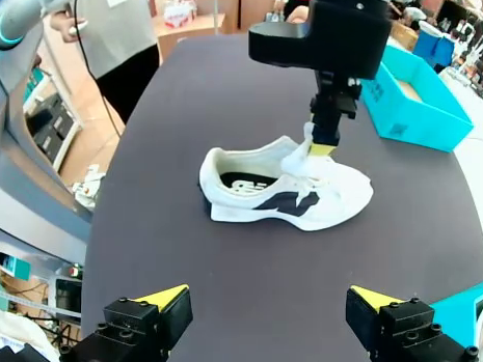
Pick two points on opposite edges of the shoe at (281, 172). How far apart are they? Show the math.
True span ≈ 14.1 cm
Endpoints: (273, 142), (297, 227)
Apparent span = √((297 − 273)² + (227 − 142)²) = 88 px
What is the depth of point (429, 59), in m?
1.994
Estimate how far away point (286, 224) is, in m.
0.371
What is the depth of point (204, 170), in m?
0.291
